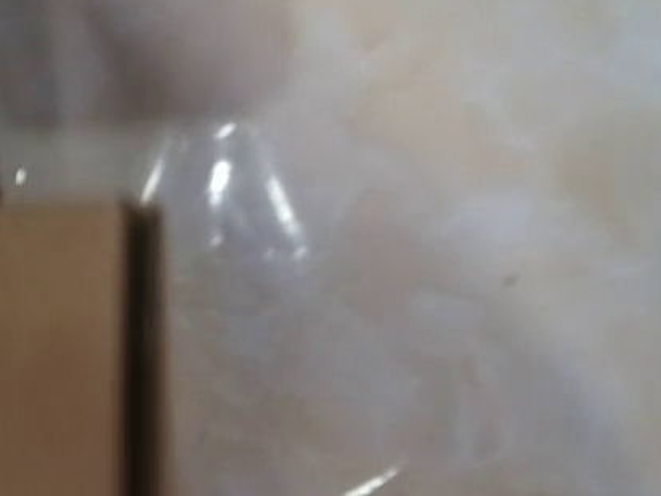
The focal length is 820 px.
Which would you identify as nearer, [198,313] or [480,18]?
[198,313]

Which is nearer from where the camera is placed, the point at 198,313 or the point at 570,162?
the point at 198,313

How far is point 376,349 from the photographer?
147mm

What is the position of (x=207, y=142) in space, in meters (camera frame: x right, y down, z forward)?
(-0.023, -0.020, 0.150)

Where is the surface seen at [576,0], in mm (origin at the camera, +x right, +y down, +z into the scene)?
(54, -54, 173)

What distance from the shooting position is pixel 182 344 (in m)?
0.141

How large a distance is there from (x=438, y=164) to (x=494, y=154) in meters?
0.012

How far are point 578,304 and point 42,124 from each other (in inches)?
4.24

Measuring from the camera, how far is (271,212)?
149 millimetres

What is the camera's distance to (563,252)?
158 mm

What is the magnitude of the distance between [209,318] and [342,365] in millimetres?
25

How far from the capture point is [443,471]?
0.144 meters

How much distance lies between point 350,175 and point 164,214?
3.5 cm

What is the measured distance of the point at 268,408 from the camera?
0.141 metres

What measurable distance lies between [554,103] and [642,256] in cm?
3.6

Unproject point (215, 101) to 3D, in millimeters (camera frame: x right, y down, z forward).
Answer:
(-22, -28, 152)

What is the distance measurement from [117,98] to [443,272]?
6.9 centimetres

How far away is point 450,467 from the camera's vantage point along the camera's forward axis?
145 mm

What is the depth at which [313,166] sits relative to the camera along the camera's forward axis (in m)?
0.153

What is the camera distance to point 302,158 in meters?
0.153
